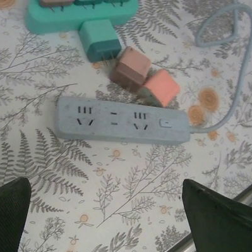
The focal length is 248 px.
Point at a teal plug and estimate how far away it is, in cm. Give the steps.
Location: (99, 39)
Opposite edges: (93, 21), (106, 59)
Apparent size = sqrt((106 - 93)**2 + (59 - 21)**2) = 40 px
Actual size ~ 5.0 cm
Distance = focal length * actual size / apparent size = 248 * 5.0 / 40 = 31.0 cm
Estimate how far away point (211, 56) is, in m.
0.41
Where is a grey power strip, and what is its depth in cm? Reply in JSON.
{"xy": [121, 120], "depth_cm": 29.5}
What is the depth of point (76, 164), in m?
0.29
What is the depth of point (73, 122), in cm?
27.4
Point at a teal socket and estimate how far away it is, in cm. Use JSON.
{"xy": [80, 14], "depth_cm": 30.4}
